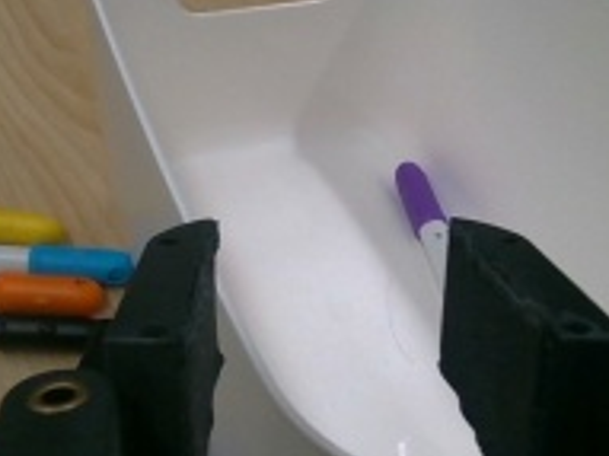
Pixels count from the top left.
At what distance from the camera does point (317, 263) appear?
34.1 cm
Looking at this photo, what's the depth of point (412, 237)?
35.9 cm
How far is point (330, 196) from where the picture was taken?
37.2 cm
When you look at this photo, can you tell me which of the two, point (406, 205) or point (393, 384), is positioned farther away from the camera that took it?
point (406, 205)
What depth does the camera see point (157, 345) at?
7.3 cm
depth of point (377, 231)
36.1 cm
